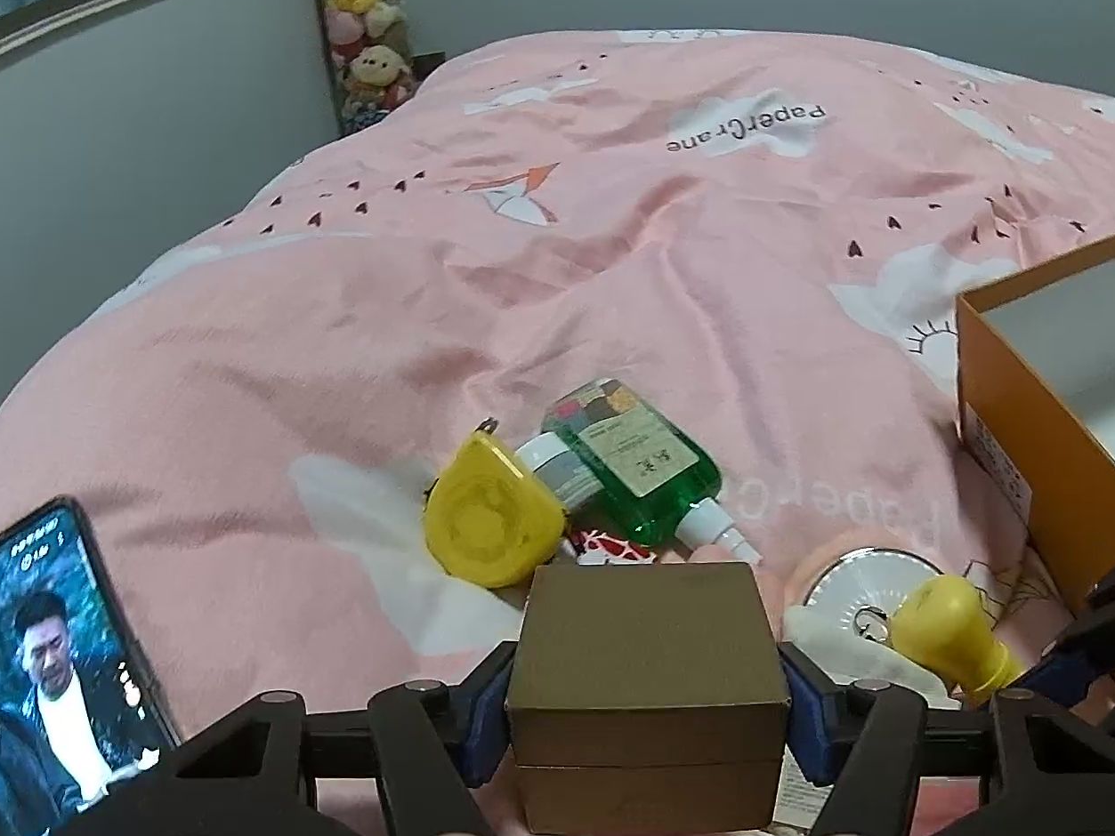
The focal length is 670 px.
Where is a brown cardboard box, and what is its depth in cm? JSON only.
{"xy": [647, 645], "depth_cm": 13.8}
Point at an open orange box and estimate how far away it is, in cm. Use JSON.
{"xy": [1061, 440], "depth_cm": 24.1}
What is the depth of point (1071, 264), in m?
0.282
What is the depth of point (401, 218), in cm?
43.4
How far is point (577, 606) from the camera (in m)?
0.151
